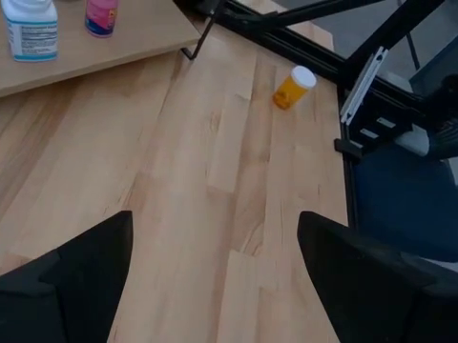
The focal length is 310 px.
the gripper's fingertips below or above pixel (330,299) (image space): above
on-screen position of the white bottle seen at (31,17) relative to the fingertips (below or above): above
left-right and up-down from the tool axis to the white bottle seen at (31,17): 0.17 meters left, 0.10 meters up
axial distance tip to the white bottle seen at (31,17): 0.25 meters
